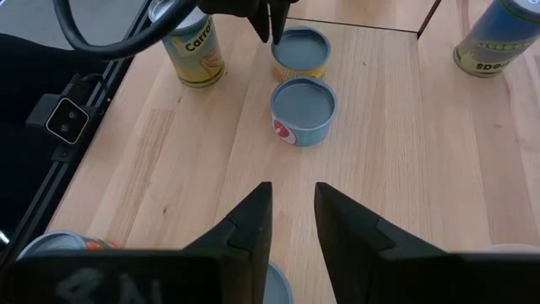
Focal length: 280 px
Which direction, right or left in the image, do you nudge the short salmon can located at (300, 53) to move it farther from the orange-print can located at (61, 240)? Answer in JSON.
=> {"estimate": "right"}
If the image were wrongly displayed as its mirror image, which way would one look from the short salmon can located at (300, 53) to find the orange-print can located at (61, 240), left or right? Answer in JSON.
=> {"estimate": "right"}
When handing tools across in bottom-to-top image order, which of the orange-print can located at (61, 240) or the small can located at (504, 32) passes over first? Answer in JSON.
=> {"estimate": "the orange-print can"}
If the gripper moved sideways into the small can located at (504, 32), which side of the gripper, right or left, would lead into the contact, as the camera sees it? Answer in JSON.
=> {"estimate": "right"}
